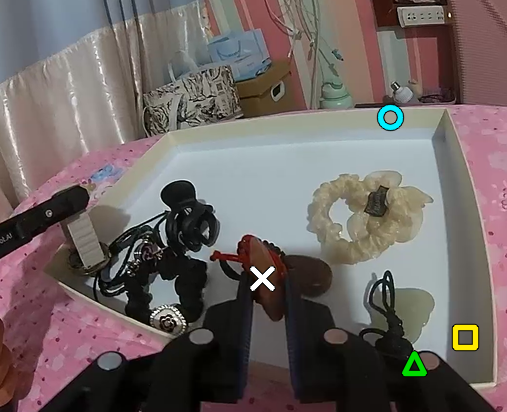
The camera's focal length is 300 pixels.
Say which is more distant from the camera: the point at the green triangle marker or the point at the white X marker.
The more distant is the point at the white X marker.
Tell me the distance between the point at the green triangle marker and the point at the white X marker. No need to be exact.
Roughly 6 cm.
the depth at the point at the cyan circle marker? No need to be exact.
Depth: 26 cm.
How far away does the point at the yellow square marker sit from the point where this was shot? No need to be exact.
Around 11 cm.
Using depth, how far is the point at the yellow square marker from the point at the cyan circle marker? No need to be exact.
That's roughly 21 cm.
